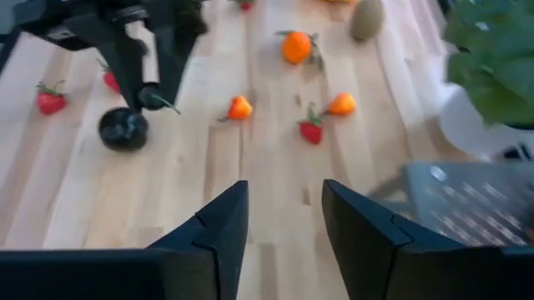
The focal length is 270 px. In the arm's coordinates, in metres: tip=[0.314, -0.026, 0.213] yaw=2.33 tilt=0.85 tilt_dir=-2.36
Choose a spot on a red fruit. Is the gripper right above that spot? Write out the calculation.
Red fruit: at (51, 99)
Going straight down, the gripper lands at: (279, 258)
Error right in the picture ≈ -0.309 m
Error up in the picture ≈ 0.196 m
Picture right, in the arm's axes = (cos(yaw), sin(yaw)) = (cos(2.33), sin(2.33)) = (-0.688, 0.725)
Picture up, in the arm's axes = (-sin(yaw), cos(yaw)) = (-0.725, -0.688)
Move = error right * picture right + error up * picture up = -0.309 * (-0.688, 0.725) + 0.196 * (-0.725, -0.688) = (0.070, -0.359) m
Target = tip + move = (0.314, -0.026) + (0.070, -0.359) = (0.384, -0.385) m
Length of the move = sqrt(0.070^2 + (-0.359)^2) = 0.366 m
Lined up (within 0.02 m)? 0.366 >= 0.02, so no
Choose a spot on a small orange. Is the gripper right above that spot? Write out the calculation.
Small orange: at (297, 45)
Going straight down, the gripper lands at: (279, 258)
Error right in the picture ≈ 0.031 m
Error up in the picture ≈ 0.290 m
Picture right, in the arm's axes = (cos(yaw), sin(yaw)) = (cos(2.33), sin(2.33)) = (-0.688, 0.725)
Picture up, in the arm's axes = (-sin(yaw), cos(yaw)) = (-0.725, -0.688)
Move = error right * picture right + error up * picture up = 0.031 * (-0.688, 0.725) + 0.290 * (-0.725, -0.688) = (-0.232, -0.177) m
Target = tip + move = (0.314, -0.026) + (-0.232, -0.177) = (0.082, -0.203) m
Length of the move = sqrt((-0.232)^2 + (-0.177)^2) = 0.292 m
Lined up (within 0.02 m)? 0.292 >= 0.02, so no
